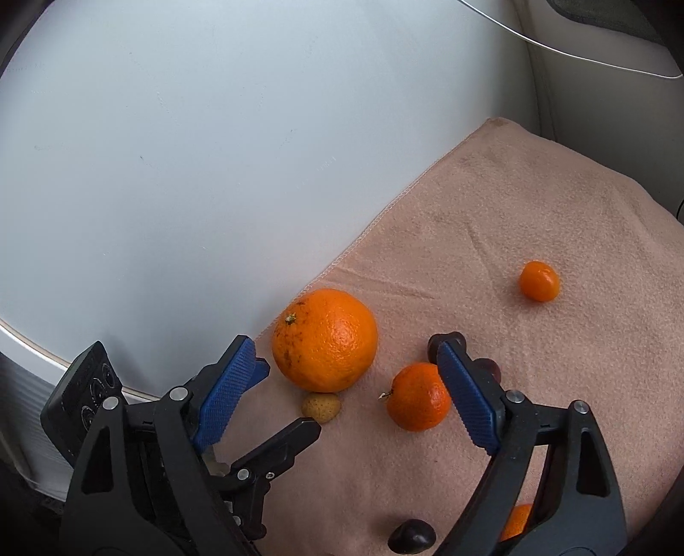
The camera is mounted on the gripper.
Operator: What distance separates the spot at pixel (193, 175) from the camera in mm? Tell me briefly.
Robot: 136 mm.
Operator: please estimate depth for the spot at pixel (283, 61)
Use mm. Tell me briefly.
Robot: Approximately 121 mm.
Operator: How far does the camera sit from the spot at pixel (524, 118) in mm? Tell me briefly.
Robot: Looks like 256 mm.
Operator: What depth would a depth sensor at the camera report for the spot at pixel (355, 340) in mm? Tell me briefly.
Robot: 155 mm or so.
Operator: farther from camera: the spot at pixel (445, 76) than the spot at pixel (270, 450)?
Robot: Yes
Operator: Give me the depth of the spot at pixel (168, 307). Use mm. Tell me briefly.
Robot: Close to 172 mm.
Operator: How far is the spot at pixel (355, 340) to the spot at pixel (270, 450) in mm? Tell me briefly.
Robot: I'd say 81 mm.
